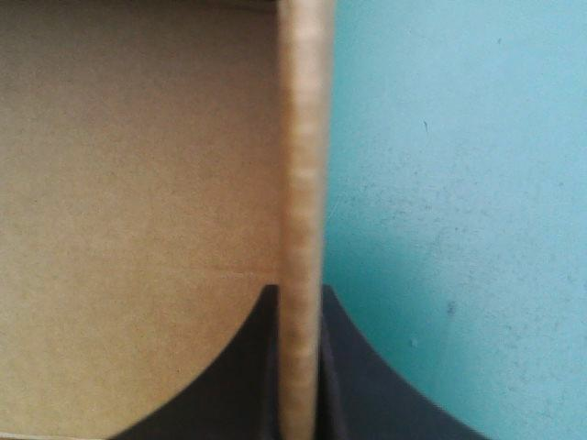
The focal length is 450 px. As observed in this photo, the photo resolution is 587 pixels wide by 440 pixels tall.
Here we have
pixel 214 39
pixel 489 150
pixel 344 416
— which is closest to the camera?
pixel 344 416

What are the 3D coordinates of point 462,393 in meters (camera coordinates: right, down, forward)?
(0.119, 0.136, 0.318)

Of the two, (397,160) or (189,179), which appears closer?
(189,179)

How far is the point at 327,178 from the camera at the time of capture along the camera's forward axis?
1.262 feet

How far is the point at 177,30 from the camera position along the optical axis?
0.17 metres

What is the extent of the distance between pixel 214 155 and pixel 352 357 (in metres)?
0.11

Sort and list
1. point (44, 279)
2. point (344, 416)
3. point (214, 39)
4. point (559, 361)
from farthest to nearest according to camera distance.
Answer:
point (559, 361), point (44, 279), point (214, 39), point (344, 416)

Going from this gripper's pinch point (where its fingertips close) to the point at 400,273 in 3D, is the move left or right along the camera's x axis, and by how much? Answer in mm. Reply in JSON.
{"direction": "right", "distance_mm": 82}

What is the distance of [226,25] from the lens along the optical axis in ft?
0.54

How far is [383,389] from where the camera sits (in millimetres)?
73

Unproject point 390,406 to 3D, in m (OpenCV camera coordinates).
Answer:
(0.015, 0.031, 0.068)

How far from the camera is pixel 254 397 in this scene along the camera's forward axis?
7.0 centimetres

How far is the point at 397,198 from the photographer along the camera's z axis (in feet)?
1.19

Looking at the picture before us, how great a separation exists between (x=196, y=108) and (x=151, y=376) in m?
0.11

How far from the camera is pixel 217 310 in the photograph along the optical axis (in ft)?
0.60

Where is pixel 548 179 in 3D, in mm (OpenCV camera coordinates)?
(187, -14, 334)

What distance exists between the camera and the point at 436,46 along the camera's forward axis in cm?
38.2

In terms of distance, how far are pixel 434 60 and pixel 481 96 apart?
0.165ft

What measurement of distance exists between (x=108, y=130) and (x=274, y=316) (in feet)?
0.37

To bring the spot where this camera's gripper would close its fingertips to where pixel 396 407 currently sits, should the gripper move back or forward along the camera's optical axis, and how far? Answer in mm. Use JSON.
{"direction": "back", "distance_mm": 54}

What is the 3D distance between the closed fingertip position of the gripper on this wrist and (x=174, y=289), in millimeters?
78

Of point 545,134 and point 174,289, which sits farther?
point 545,134

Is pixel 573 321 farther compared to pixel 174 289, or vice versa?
pixel 573 321

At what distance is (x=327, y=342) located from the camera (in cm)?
8.8

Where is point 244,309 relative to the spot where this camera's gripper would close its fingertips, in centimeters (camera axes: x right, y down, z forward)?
(-2.1, 1.2, 6.0)

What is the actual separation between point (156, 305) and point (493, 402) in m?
0.25

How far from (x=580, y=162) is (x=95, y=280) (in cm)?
32.7
